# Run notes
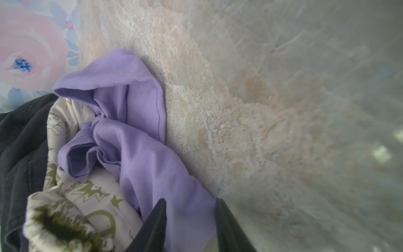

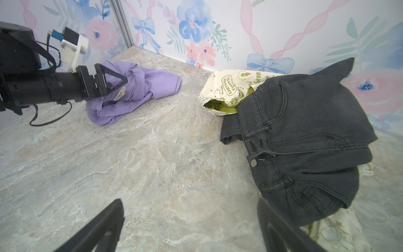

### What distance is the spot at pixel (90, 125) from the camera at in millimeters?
That's 446 mm.

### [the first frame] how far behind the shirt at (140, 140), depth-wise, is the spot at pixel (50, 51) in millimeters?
The spot at pixel (50, 51) sits 171 mm further back.

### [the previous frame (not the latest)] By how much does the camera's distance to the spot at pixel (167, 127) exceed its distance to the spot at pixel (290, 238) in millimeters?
That's about 58 mm.

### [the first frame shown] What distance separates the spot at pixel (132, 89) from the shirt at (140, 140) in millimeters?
About 61 mm apart.

